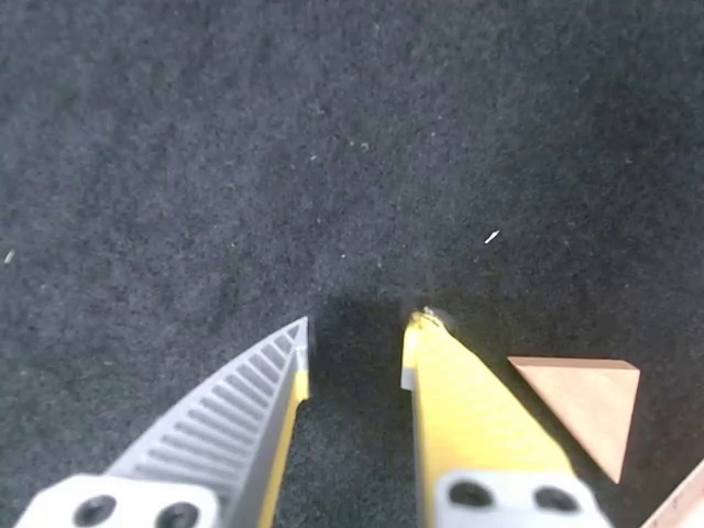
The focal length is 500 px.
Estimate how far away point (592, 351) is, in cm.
13.7
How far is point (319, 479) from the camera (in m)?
0.140
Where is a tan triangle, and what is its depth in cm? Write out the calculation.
Pixel: (590, 393)
Endpoints: (561, 421), (628, 363)
Size in the image = √((628 - 561)² + (421 - 363)²) = 89 px
Real size ≈ 2.4 cm
Distance = focal length × real size / size in the image = 500 × 2.4 / 89 = 13.5 cm
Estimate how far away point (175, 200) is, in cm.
12.3
